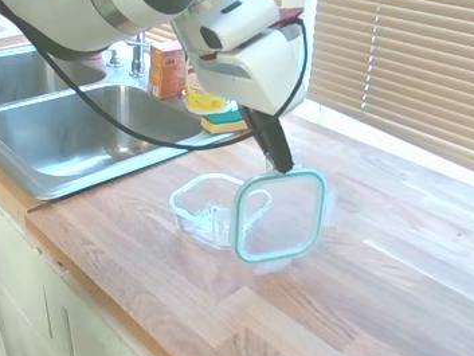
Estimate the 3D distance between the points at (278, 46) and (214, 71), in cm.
12.6
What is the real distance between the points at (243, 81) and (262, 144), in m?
0.111
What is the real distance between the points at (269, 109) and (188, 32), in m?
0.110
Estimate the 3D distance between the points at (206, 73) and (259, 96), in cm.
12.8
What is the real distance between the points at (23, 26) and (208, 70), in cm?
21.9
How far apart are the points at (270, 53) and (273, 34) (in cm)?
2.0
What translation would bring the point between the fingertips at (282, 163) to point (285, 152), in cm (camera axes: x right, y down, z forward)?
0.0, -1.2, -1.6
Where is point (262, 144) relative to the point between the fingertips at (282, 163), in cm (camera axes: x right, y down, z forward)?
-2.6, -2.2, -1.1
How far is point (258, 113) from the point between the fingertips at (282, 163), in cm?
8.7
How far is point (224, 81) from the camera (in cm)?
59.0
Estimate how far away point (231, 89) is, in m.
0.586
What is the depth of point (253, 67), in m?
0.487
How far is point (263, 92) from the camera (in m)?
0.499
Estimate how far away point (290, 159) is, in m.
0.631
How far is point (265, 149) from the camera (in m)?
0.631
